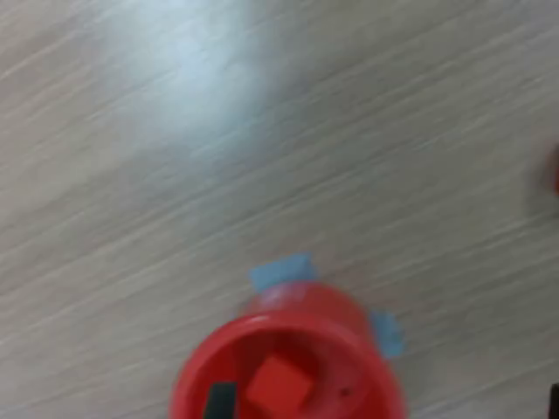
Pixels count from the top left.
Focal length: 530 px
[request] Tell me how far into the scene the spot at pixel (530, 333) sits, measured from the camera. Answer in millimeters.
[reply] 271 millimeters
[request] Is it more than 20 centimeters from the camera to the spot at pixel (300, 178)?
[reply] yes
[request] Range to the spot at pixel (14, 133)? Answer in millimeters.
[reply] 289 millimeters
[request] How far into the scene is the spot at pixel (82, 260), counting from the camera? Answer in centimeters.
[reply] 29.7 centimeters
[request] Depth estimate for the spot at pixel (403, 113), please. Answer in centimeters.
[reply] 26.1 centimeters
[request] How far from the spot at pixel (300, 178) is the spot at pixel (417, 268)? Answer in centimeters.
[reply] 7.5 centimeters
